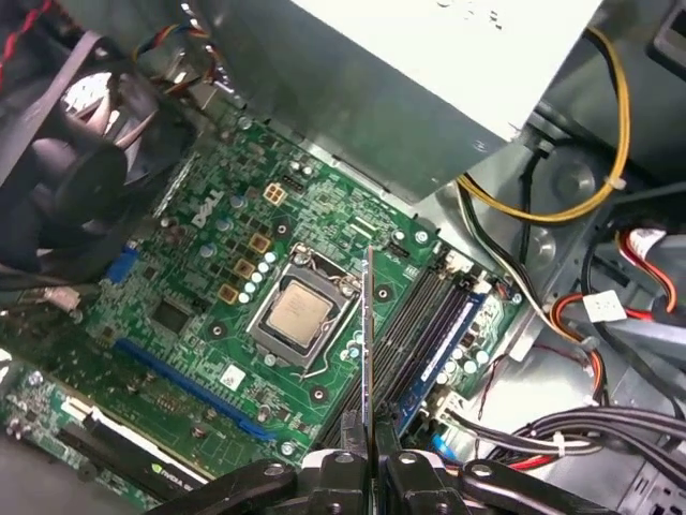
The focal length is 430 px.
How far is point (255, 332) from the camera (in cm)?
26.2
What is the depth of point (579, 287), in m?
0.280
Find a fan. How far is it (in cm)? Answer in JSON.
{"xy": [87, 163], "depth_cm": 15.4}
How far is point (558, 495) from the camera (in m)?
0.092
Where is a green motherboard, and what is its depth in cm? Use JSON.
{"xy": [215, 340], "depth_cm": 26.6}
